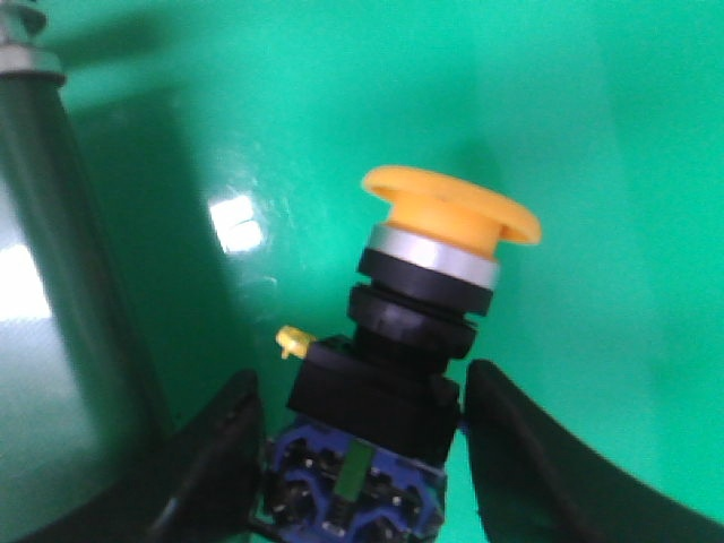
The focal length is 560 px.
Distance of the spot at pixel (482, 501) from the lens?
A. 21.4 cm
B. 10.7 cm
B
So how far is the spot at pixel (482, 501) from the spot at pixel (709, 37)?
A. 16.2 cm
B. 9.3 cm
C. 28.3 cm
A
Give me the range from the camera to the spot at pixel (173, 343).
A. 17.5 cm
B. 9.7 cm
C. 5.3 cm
A
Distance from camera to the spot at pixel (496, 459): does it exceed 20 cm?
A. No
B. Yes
A
